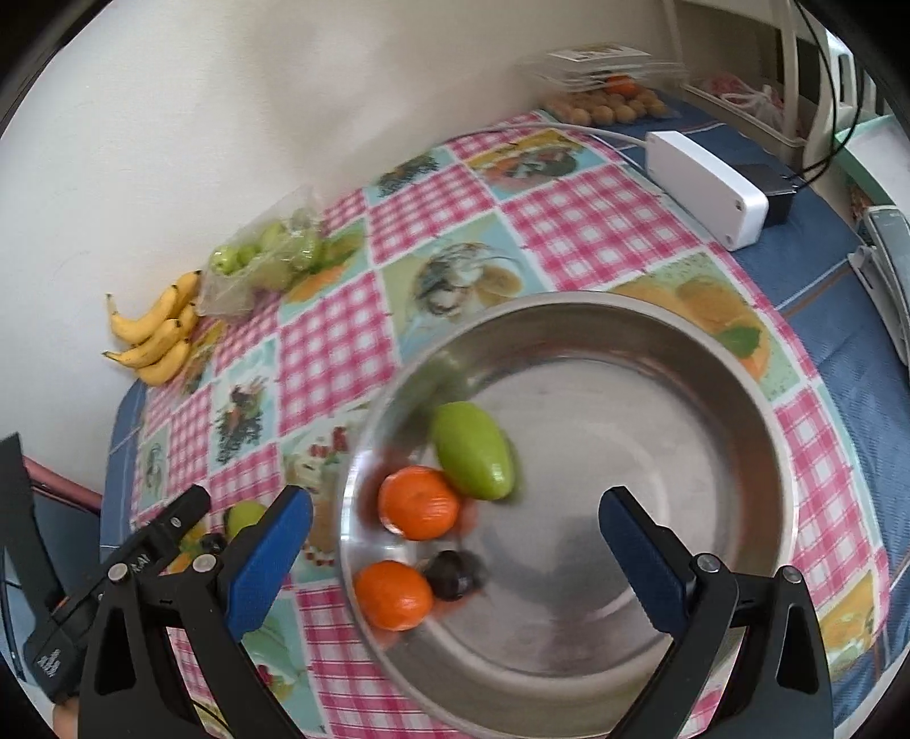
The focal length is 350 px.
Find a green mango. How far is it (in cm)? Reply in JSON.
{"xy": [474, 451], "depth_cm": 16.6}
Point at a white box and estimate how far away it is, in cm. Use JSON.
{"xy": [706, 185], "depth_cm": 16.9}
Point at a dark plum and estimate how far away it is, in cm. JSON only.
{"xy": [453, 574], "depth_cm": 15.7}
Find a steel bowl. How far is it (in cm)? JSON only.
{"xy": [654, 353], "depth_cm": 16.6}
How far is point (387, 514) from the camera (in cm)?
17.3
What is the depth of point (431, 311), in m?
0.26
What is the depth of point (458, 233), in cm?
28.2
